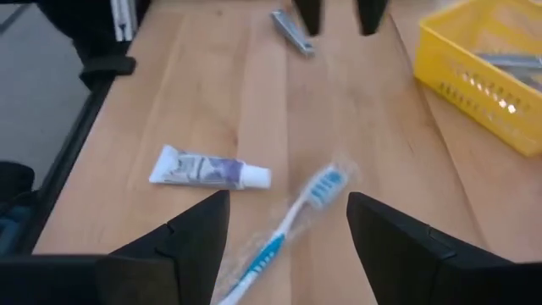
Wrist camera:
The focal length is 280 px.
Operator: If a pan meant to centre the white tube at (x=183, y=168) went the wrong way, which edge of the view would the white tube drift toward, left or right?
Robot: left
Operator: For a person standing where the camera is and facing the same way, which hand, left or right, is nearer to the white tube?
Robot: left
